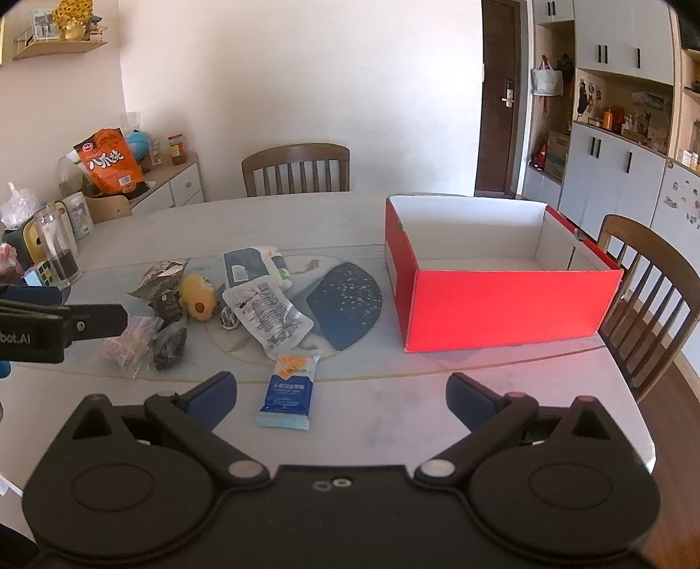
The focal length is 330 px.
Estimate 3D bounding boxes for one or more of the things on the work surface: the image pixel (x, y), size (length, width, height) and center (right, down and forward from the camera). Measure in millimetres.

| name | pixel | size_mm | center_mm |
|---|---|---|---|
| blue snack packet | [287, 404] | [90, 47, 15] | [-58, 100, 308] |

